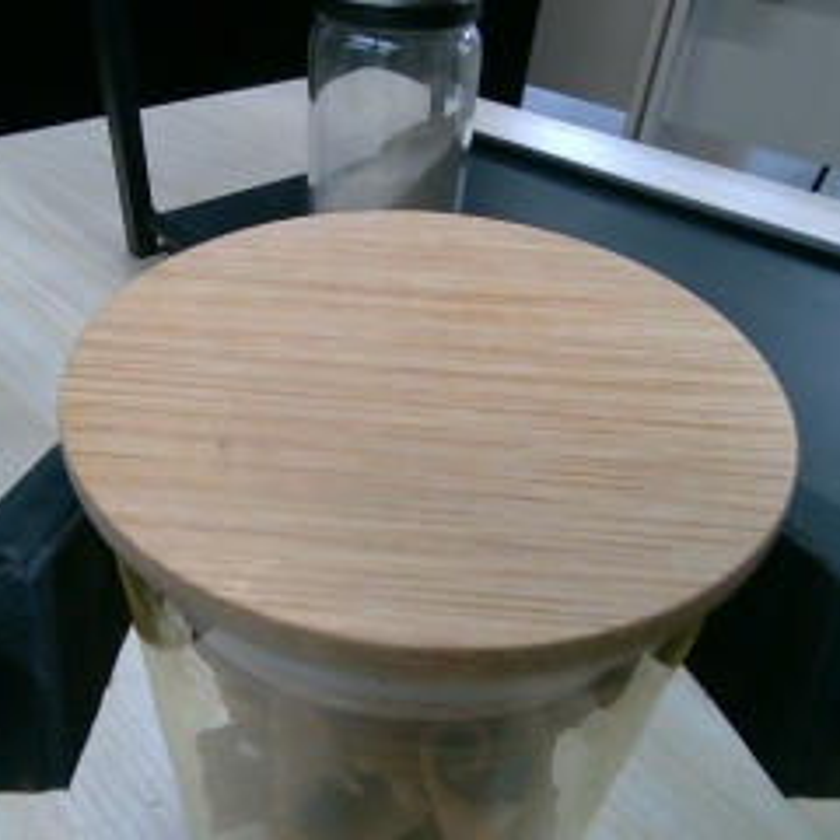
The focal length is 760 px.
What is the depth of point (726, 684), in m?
0.080
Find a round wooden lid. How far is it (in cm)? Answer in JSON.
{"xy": [428, 428], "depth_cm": 6.6}
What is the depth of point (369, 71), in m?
0.229
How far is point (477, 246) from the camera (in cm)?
9.1
